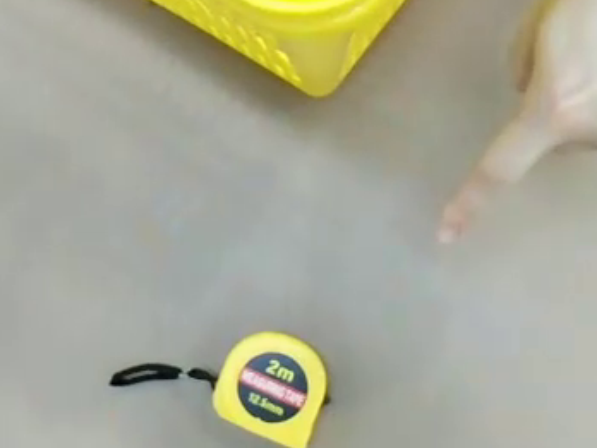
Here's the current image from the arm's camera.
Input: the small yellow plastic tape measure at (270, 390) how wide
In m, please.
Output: 0.058 m
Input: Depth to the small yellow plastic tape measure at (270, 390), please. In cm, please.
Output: 34.1 cm
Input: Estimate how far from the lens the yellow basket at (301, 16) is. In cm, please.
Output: 16.9 cm
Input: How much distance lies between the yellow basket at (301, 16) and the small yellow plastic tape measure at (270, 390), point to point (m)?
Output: 0.215 m
